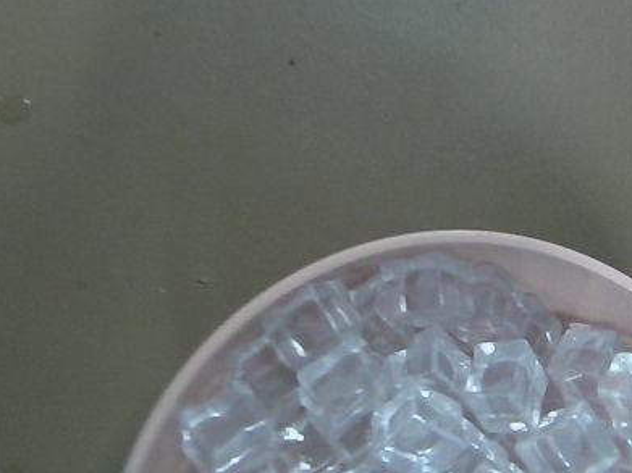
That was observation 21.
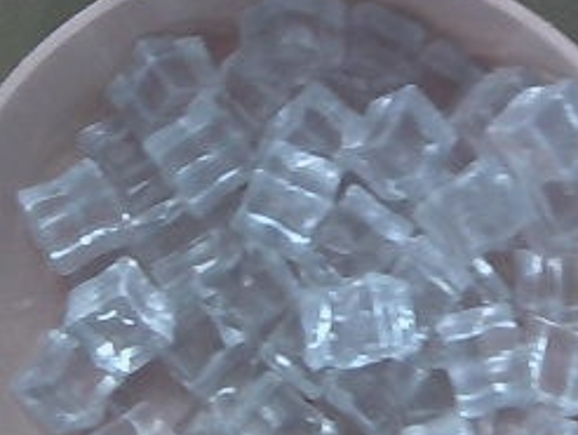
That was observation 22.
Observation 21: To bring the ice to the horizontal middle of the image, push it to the left.
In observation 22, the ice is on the left.
